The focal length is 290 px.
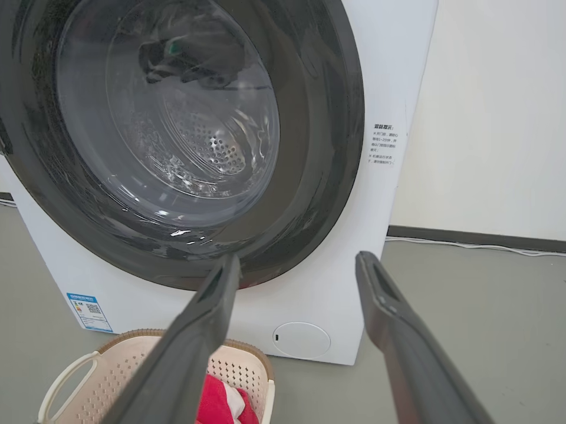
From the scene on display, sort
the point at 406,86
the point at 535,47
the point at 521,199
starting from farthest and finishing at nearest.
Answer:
the point at 521,199 → the point at 535,47 → the point at 406,86

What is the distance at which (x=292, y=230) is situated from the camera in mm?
373

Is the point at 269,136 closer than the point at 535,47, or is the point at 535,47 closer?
the point at 269,136

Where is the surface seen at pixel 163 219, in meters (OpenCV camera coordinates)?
(-0.180, 0.012, 0.439)

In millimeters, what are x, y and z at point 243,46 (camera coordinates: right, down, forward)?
(-42, -180, 312)

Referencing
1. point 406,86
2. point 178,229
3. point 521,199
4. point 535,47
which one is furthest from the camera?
point 521,199

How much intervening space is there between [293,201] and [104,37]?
0.296m

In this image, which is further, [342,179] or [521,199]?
[521,199]

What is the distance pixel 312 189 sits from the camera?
1.118 feet

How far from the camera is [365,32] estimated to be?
0.954ft

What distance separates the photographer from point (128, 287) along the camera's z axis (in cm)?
53.3

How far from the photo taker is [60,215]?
428 millimetres

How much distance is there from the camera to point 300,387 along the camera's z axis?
53.6 centimetres

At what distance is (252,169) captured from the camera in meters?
0.401

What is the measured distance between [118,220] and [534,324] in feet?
2.967

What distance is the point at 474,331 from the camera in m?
0.637

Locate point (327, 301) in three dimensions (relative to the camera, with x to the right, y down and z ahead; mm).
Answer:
(74, 149, 476)

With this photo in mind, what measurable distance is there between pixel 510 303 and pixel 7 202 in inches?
72.30

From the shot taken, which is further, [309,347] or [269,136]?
[309,347]

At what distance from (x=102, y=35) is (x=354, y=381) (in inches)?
26.35

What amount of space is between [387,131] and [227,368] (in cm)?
44.2

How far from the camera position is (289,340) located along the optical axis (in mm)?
541

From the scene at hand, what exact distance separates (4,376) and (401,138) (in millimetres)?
850
